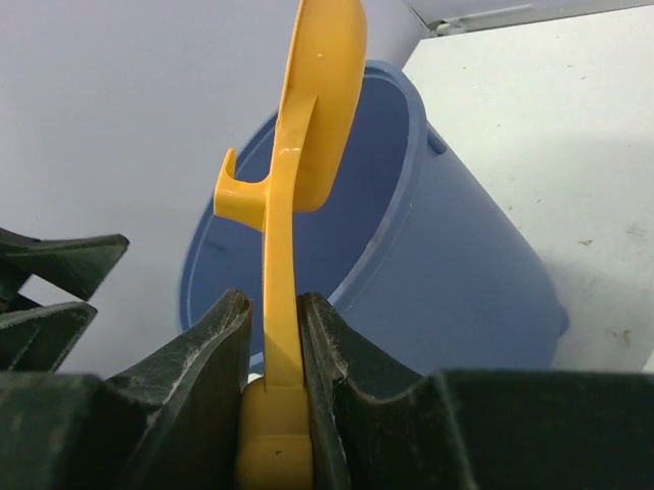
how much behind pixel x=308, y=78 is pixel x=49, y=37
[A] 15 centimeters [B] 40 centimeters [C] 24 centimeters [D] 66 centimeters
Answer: [B] 40 centimeters
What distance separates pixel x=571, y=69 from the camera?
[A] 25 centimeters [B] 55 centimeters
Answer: [B] 55 centimeters
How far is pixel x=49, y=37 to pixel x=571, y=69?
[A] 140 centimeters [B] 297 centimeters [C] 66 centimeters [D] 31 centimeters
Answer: [C] 66 centimeters
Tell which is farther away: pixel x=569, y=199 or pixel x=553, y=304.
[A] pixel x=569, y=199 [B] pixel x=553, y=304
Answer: [A] pixel x=569, y=199
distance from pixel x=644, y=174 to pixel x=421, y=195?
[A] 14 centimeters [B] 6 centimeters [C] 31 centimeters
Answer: [C] 31 centimeters
